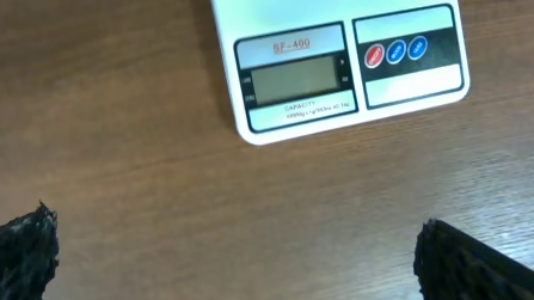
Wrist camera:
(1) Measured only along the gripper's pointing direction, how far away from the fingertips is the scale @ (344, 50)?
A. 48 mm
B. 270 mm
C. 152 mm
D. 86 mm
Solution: C. 152 mm
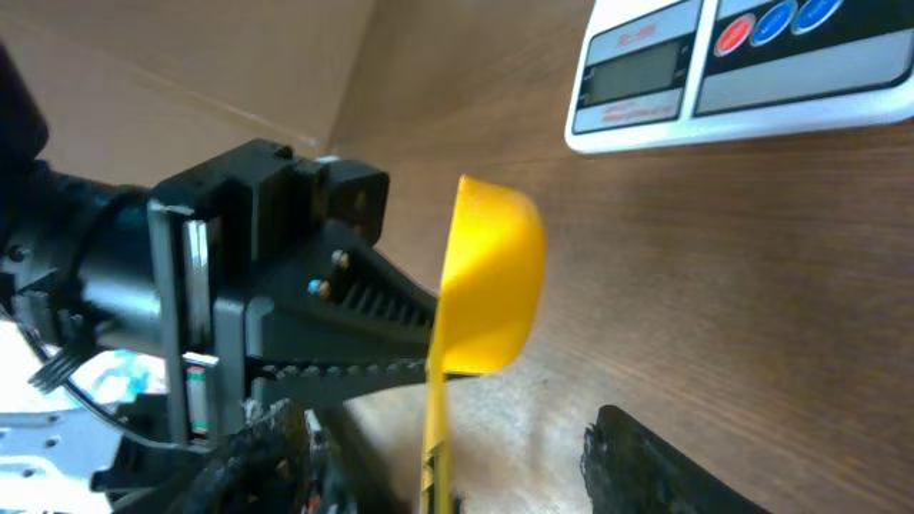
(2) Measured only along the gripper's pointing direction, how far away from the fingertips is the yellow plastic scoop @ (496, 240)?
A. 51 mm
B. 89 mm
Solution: A. 51 mm
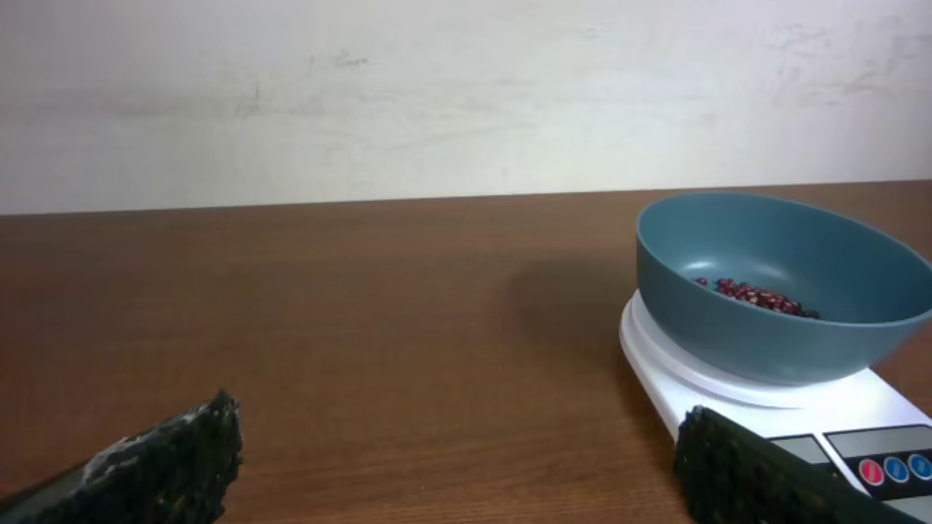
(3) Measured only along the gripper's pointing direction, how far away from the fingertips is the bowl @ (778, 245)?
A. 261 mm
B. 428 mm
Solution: A. 261 mm
